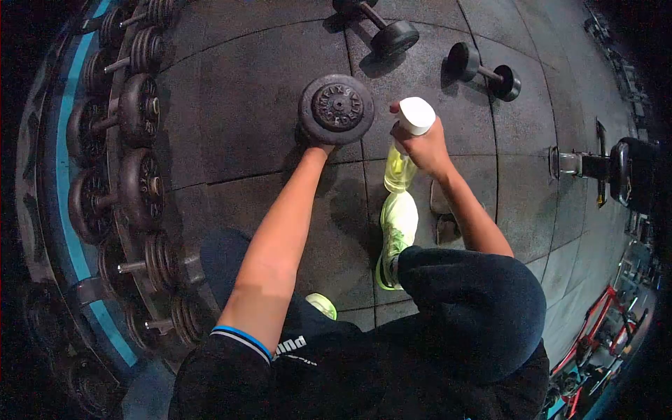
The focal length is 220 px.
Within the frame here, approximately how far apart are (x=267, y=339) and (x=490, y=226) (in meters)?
0.376

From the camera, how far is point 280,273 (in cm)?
29.2

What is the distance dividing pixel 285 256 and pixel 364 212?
0.374m

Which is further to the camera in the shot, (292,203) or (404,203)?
(404,203)

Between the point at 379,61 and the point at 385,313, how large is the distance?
85.4 cm

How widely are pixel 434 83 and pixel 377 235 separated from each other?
526 mm

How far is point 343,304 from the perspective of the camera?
0.711 metres

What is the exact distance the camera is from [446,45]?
0.493 meters

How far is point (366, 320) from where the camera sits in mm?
732

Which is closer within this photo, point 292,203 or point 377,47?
point 292,203

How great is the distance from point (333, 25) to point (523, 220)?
1.023m

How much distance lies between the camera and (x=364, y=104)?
36.6 centimetres

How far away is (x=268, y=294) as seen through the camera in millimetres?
247

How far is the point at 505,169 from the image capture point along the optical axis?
0.610 meters

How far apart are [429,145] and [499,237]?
20.3cm

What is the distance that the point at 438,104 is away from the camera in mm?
555

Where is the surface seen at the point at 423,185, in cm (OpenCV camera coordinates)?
(26.9, -8.9, 63.0)

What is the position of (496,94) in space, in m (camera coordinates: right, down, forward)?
(0.581, -0.434, 0.531)

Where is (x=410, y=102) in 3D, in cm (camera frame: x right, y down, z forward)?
(10.9, -16.4, 27.5)

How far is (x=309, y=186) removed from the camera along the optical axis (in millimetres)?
367
